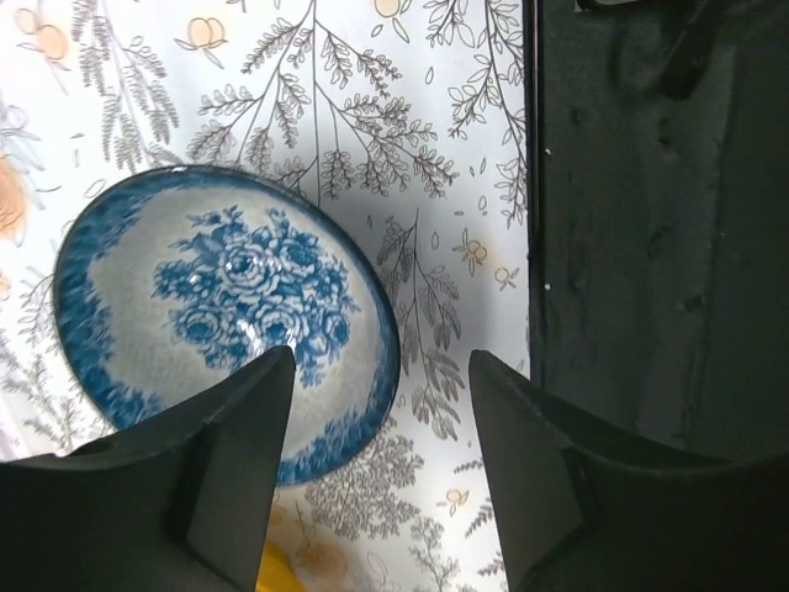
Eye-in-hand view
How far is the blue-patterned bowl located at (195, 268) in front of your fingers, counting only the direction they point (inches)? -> The blue-patterned bowl located at (195, 268) is 2.0in ahead.
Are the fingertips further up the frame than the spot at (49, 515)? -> Yes.
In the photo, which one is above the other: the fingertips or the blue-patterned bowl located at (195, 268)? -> In the photo, the blue-patterned bowl located at (195, 268) is above the fingertips.
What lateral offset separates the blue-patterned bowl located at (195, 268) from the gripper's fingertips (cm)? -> Maybe 7.5cm left.
